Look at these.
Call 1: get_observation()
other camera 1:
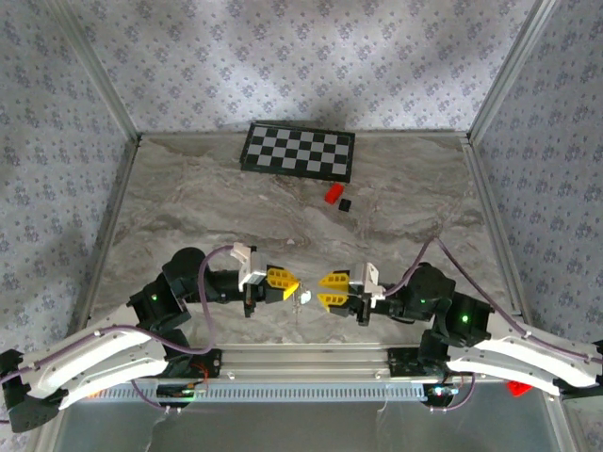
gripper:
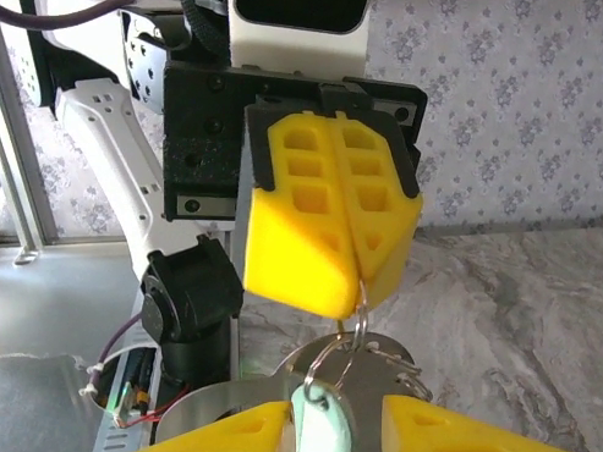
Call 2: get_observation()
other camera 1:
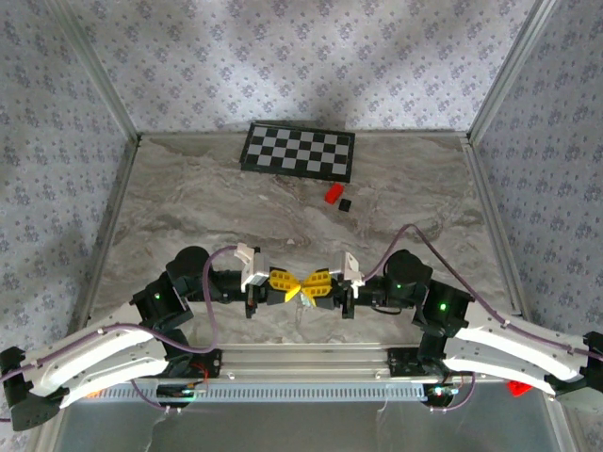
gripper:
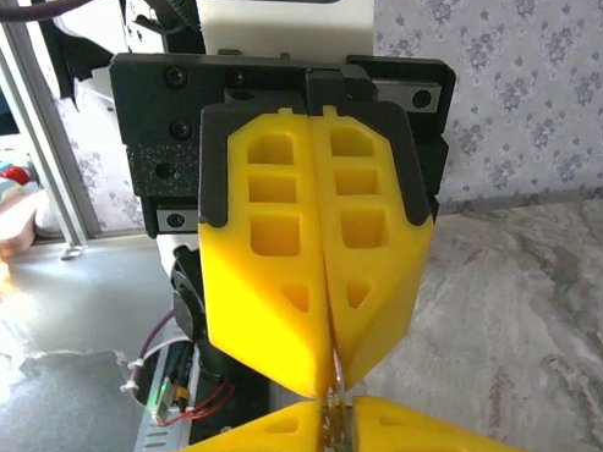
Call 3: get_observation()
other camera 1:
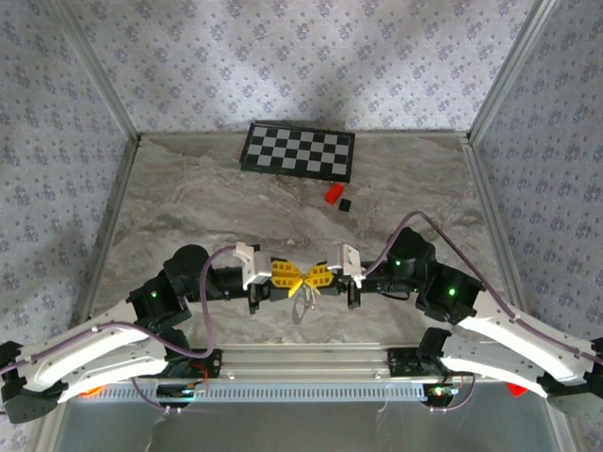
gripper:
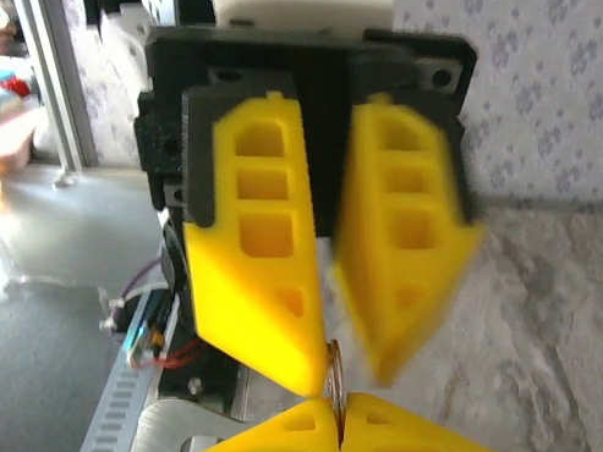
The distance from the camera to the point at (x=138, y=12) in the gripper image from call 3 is 17.6 in.
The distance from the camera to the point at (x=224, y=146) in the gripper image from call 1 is 7.0 in.
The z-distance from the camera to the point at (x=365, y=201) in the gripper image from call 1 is 5.5 in.
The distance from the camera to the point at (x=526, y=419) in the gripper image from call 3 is 17.2 in.
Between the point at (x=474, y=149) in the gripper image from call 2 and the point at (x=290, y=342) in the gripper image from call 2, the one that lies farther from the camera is the point at (x=474, y=149) in the gripper image from call 2.
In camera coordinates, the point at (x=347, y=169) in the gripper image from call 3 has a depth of 5.2 in.
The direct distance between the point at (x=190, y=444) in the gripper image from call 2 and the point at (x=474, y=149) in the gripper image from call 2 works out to 22.6 in.
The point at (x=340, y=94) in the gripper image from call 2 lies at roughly 5.0 in from the camera.
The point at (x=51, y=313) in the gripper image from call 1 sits 23.4 in from the camera.
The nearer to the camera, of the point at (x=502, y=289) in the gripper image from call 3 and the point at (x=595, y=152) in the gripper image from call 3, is the point at (x=502, y=289) in the gripper image from call 3.
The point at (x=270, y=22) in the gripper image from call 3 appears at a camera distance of 6.1 in.
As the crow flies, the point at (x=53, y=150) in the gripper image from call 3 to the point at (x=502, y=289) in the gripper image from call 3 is 26.9 in.
